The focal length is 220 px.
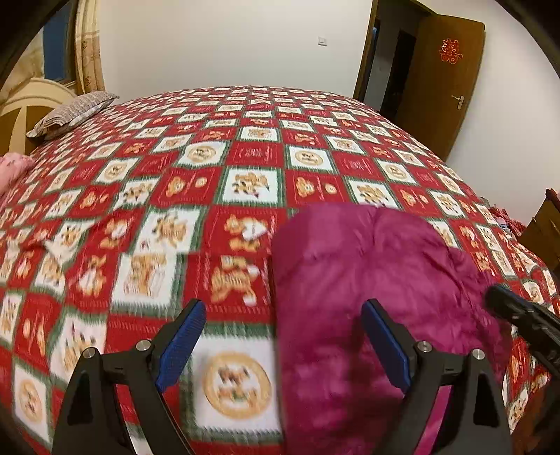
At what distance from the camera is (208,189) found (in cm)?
28.9

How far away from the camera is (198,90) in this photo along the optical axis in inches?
33.52

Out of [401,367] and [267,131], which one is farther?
[267,131]

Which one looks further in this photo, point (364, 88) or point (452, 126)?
point (364, 88)

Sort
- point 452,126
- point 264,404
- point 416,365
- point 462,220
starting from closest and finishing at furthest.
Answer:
1. point 416,365
2. point 264,404
3. point 462,220
4. point 452,126

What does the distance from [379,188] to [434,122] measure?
7.540 ft

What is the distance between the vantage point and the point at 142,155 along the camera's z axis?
0.360 metres

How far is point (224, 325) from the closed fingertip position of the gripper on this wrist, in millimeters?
74

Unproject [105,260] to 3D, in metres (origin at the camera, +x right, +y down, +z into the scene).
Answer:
(-0.208, 0.024, 0.191)

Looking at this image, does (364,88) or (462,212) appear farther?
(364,88)

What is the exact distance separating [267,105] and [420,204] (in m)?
0.577

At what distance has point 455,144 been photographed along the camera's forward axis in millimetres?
1510

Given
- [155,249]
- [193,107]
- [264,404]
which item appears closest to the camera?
[264,404]

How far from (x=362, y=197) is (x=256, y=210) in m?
0.162

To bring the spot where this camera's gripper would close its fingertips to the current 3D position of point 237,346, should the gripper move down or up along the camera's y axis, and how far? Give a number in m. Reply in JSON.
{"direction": "down", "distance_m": 0.052}

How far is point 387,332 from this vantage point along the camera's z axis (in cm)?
8.5

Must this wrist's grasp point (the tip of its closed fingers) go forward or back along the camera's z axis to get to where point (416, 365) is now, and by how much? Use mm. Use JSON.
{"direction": "back", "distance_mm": 69}

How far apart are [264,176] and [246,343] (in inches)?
9.47

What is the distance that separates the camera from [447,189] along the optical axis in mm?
387

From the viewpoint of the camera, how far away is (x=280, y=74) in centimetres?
155.6

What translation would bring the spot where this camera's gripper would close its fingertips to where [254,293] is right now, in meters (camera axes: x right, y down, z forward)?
(-0.025, 0.014, 0.064)

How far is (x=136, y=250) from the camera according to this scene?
0.681ft

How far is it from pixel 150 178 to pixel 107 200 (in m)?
0.086

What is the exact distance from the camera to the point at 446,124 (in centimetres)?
148.4

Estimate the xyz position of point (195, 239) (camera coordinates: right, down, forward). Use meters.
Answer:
(-0.097, -0.001, 0.229)

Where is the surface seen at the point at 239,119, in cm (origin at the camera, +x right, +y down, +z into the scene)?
(-11.4, -32.1, 50.1)

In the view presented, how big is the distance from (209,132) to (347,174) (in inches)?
12.52
